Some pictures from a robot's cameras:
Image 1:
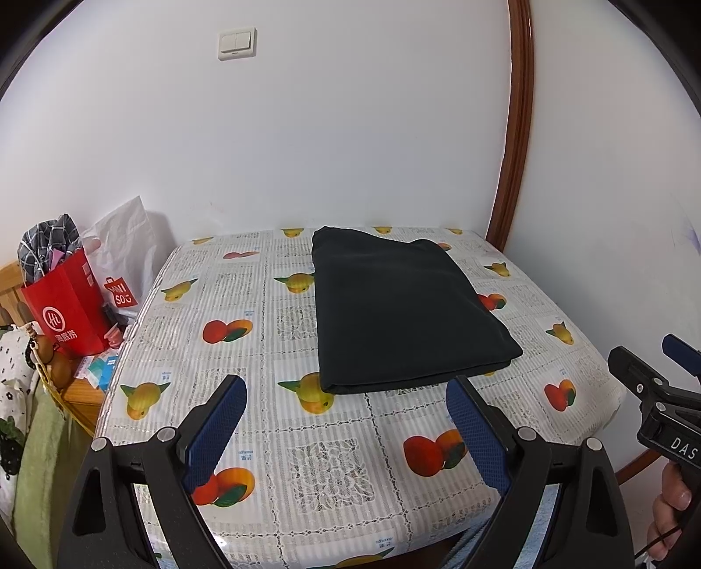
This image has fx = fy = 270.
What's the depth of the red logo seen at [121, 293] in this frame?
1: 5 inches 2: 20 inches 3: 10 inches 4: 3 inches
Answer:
2
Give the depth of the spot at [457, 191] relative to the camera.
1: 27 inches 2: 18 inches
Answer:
1
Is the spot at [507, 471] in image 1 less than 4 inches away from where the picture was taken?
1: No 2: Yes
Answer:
2
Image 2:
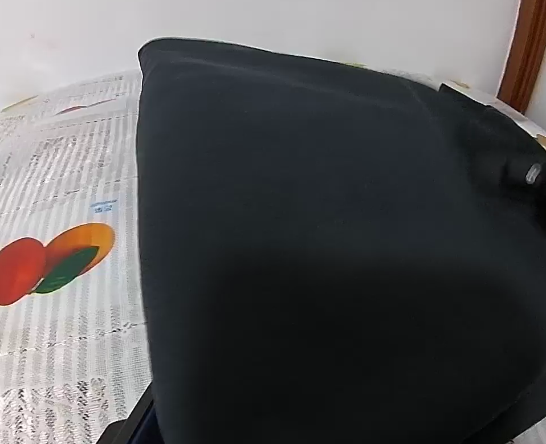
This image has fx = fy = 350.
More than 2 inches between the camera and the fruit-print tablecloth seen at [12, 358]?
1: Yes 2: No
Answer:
1
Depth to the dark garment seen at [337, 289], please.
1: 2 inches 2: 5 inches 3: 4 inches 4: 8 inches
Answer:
3
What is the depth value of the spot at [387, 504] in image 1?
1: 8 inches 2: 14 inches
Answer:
1
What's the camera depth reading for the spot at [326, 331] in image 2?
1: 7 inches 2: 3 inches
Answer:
2
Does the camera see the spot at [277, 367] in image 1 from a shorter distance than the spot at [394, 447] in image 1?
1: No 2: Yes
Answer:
1
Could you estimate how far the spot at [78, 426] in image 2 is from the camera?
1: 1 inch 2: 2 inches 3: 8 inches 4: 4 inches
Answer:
4
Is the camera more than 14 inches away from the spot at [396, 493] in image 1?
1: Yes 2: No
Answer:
2
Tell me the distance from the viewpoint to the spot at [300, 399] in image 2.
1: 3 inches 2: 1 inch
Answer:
1
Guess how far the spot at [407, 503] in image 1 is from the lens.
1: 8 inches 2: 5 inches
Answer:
1
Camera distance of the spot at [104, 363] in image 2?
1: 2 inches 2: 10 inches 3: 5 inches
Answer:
3
